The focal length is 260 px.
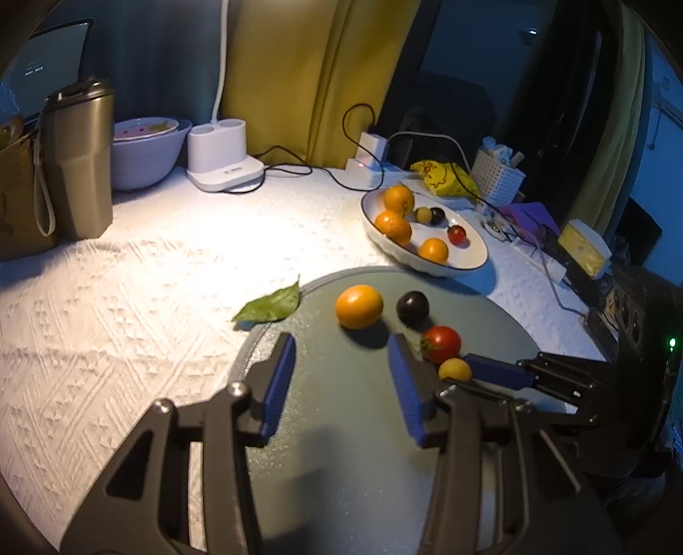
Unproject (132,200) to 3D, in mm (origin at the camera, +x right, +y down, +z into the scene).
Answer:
(-264, -96, 247)

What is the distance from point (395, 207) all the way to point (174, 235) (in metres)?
0.269

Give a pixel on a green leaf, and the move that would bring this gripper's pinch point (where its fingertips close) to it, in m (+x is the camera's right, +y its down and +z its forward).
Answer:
[270,305], offset (-0.053, -0.012, 0.064)

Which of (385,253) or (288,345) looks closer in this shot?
(288,345)

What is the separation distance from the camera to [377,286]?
0.244 m

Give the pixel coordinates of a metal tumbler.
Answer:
(79,156)

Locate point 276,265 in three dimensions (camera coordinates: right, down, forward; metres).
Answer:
(-0.057, -0.010, 0.234)

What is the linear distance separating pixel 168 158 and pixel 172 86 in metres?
0.129

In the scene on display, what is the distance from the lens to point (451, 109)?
534mm

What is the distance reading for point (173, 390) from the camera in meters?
0.127

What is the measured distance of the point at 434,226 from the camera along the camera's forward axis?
1.196 ft

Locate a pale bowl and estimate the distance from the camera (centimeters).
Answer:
(145, 154), 22.2 centimeters

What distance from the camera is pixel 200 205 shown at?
274 mm

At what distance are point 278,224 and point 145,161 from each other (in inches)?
7.64

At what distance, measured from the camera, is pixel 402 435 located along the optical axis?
5.60 inches

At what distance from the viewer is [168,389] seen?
12.6 cm

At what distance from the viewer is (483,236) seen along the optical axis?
0.405 m

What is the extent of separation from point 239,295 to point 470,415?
181mm

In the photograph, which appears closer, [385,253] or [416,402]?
[416,402]

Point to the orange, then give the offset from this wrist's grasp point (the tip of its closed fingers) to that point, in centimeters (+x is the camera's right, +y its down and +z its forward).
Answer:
(359, 306), offset (1.4, -1.3, 5.2)

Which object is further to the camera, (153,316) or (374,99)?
(374,99)
